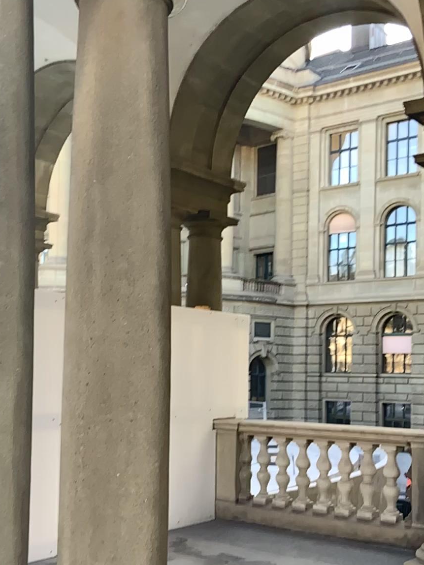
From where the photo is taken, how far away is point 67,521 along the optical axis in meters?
2.85

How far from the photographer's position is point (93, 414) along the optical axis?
9.41 ft

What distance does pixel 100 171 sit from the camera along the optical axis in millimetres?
2958

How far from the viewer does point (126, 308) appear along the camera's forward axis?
2.86m

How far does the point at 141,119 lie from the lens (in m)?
2.94

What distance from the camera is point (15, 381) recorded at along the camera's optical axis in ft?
7.83

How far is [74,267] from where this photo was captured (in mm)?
3000

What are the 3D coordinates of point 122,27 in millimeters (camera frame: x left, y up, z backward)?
(332, 946, -2997)

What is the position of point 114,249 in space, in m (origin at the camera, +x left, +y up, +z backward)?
(0.36, 0.12, -2.90)

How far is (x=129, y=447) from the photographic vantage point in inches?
110

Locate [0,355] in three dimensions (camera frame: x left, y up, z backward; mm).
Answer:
(639, -223, -2370)

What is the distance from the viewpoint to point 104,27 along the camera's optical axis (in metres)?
3.01
